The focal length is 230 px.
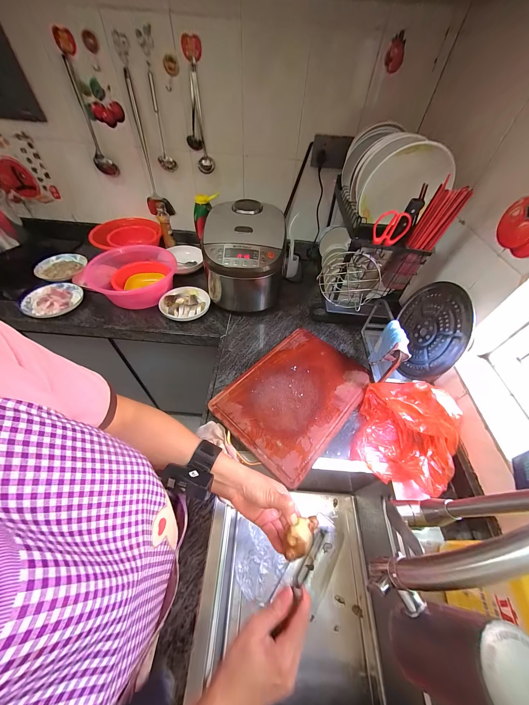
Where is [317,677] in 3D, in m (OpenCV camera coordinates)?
(0.125, 0.760, 0.543)

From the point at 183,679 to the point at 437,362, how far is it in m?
0.73

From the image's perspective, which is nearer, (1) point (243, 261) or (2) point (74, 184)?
(1) point (243, 261)

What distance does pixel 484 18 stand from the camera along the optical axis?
0.61 m

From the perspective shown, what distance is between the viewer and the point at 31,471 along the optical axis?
0.17 metres

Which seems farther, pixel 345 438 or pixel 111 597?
pixel 345 438

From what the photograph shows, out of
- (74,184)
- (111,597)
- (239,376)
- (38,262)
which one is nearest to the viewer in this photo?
(111,597)

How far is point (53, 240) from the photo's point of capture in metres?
1.20

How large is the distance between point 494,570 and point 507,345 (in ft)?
1.84

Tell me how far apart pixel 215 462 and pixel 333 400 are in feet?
1.16

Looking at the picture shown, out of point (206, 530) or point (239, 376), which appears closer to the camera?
point (206, 530)

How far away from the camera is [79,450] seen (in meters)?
0.21

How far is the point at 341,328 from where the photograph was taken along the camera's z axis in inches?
31.59

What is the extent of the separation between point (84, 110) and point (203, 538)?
52.86 inches

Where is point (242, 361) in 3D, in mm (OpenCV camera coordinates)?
(-68, 28, 700)

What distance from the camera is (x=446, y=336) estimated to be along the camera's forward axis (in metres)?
0.54

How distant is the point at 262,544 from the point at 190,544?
24.1 centimetres

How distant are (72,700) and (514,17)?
129.4 centimetres

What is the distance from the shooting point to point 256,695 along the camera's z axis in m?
0.24

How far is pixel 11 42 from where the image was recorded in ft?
2.32

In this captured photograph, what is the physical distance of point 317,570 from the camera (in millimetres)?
573

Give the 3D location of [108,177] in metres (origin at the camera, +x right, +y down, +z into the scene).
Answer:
(-0.639, -0.715, 0.950)

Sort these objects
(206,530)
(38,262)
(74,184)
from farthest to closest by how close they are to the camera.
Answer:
(74,184) > (38,262) > (206,530)
